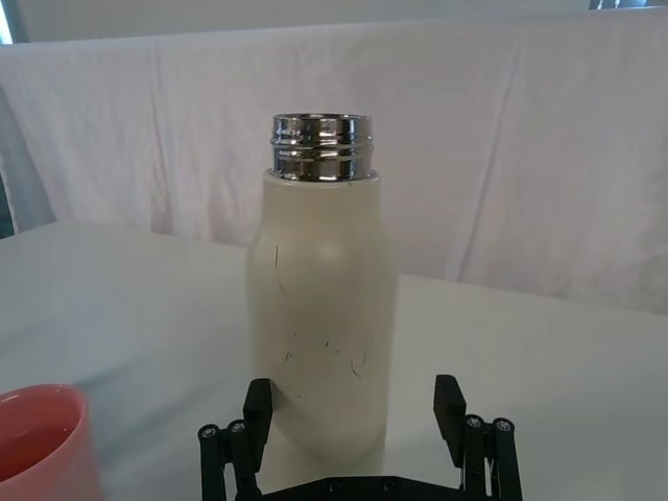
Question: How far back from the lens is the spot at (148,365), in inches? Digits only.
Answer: 14.9

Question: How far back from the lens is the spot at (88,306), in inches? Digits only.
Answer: 19.0

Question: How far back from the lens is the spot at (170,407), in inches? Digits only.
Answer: 12.9

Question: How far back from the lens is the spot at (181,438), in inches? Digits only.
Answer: 11.8

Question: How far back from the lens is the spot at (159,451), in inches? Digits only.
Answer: 11.3

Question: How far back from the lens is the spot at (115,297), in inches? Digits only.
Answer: 19.7

